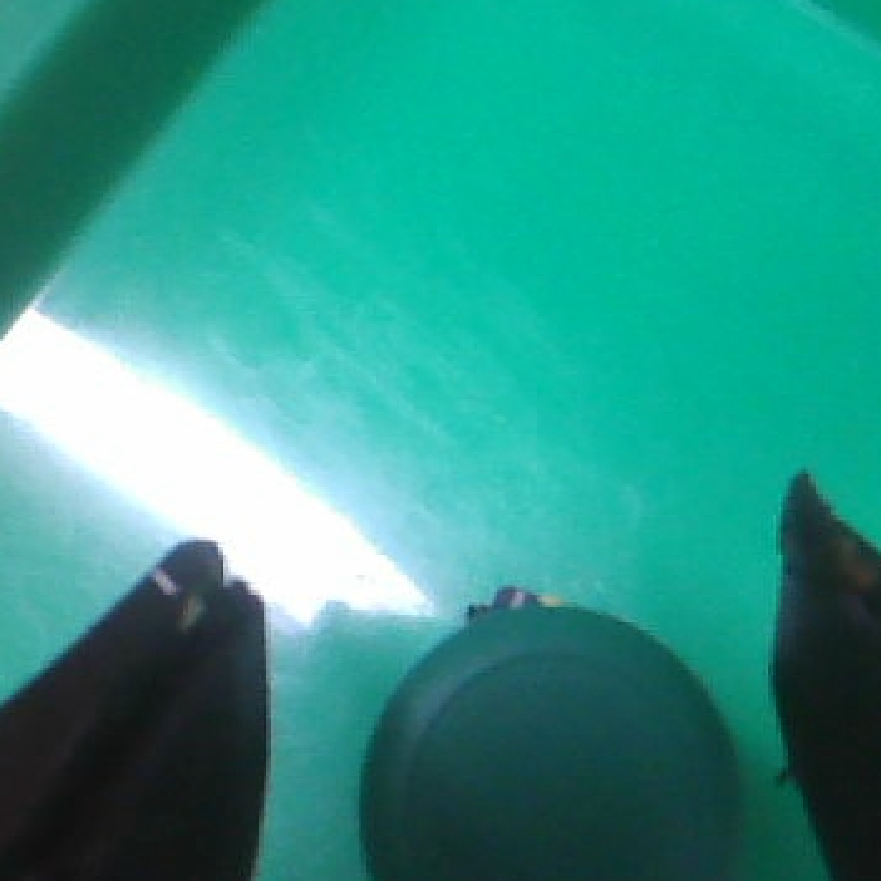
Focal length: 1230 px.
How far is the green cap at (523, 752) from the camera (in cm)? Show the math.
Physical size ≈ 3.8 cm
Endpoints: (367, 752), (736, 752)
Size in pixels = 736 - 367 = 369 px
Distance = focal length × physical size / size in pixels = 1230 × 3.8 / 369 = 12.7 cm
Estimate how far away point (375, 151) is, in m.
0.223
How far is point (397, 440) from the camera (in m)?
0.210
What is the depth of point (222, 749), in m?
0.102
